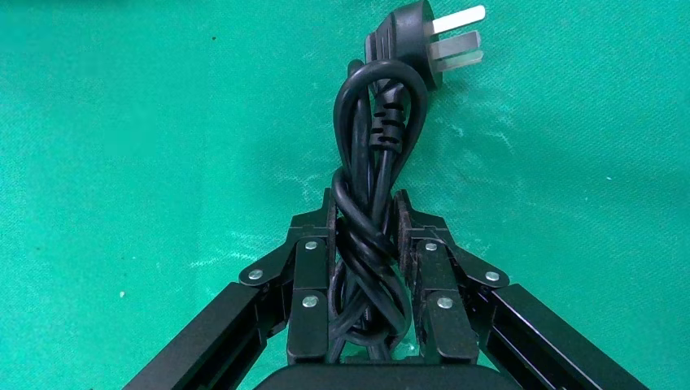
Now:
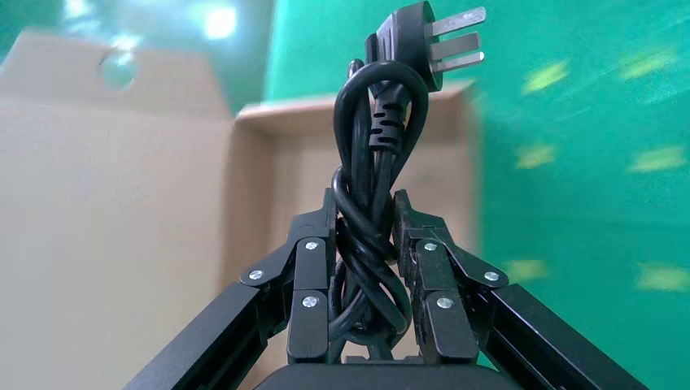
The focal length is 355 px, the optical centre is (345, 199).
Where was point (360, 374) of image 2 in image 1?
on the gripper
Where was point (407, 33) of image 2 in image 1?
moved
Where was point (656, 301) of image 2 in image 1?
out of view
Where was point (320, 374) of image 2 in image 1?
on the gripper
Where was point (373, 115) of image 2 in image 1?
moved
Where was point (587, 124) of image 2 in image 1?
out of view
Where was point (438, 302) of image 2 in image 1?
on the gripper
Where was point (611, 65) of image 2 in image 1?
out of view
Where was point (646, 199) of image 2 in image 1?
out of view
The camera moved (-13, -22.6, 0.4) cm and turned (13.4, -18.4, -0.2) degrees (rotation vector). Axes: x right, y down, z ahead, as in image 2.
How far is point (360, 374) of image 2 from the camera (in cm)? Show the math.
In image 1: it moves with the camera, so can't triangulate
Estimated depth ≈ 6.9 cm
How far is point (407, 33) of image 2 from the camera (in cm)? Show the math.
In image 1: it moved, so can't triangulate
Estimated depth ≈ 12.7 cm
